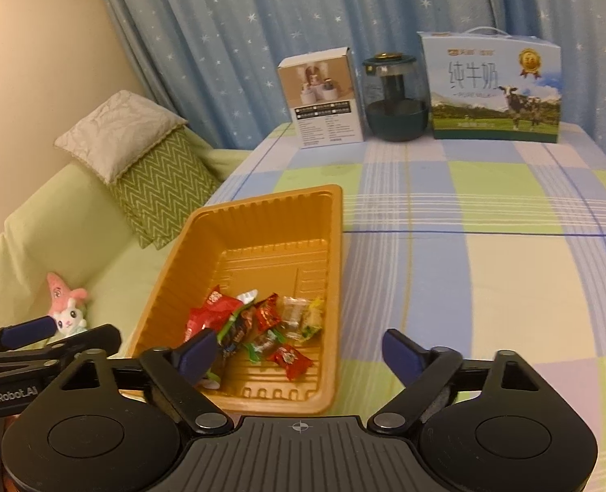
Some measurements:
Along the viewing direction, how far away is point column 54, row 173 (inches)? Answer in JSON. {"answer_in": 38.0}
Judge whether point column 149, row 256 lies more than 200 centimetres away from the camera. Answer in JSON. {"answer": false}
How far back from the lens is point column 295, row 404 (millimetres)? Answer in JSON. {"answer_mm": 186}
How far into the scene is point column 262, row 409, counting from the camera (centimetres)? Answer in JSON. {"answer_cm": 19.0}
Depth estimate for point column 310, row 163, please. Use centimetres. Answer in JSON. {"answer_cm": 55.6}
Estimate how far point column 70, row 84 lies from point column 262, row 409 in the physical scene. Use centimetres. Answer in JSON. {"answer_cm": 155.2}
